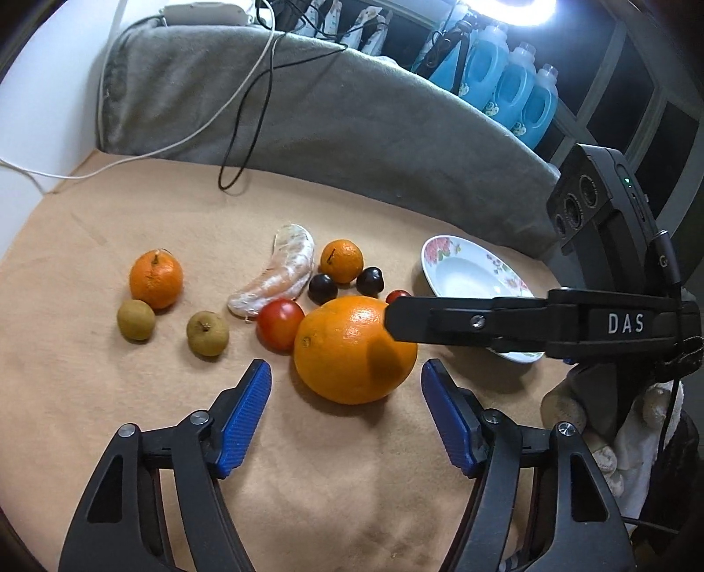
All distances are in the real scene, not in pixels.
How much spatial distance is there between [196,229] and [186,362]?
5.06 inches

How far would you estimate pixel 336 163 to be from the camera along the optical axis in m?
0.327

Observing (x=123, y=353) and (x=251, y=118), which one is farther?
(x=251, y=118)

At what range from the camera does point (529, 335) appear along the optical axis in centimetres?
7.1

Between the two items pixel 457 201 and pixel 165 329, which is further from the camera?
pixel 457 201

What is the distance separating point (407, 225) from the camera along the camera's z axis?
35.1 centimetres

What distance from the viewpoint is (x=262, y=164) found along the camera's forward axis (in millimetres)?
312

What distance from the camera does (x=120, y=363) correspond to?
4.59 inches

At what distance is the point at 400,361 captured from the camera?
13.7cm

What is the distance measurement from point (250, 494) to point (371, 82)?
0.382 meters

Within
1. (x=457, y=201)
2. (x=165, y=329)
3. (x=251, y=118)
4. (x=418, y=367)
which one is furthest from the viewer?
(x=457, y=201)

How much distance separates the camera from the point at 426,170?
34.0 cm

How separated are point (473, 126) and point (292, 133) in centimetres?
24.0

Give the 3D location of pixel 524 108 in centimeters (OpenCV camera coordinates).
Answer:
(46.5, -48.1, 46.9)

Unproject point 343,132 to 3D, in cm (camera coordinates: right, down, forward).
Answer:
(-0.4, -19.8, 29.4)

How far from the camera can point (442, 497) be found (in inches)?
5.05

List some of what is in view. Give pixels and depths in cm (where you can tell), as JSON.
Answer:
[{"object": "tan cloth-covered table", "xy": [89, 404]}, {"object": "grey blanket", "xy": [353, 110], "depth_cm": 27.2}, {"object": "peeled pale citrus segment", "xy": [277, 278], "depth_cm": 18.4}, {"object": "red cherry tomato", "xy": [280, 324], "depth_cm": 16.1}, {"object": "large round orange", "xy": [354, 350], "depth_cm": 12.9}, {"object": "small mandarin", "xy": [341, 260], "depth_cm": 21.7}]

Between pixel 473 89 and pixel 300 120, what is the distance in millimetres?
456
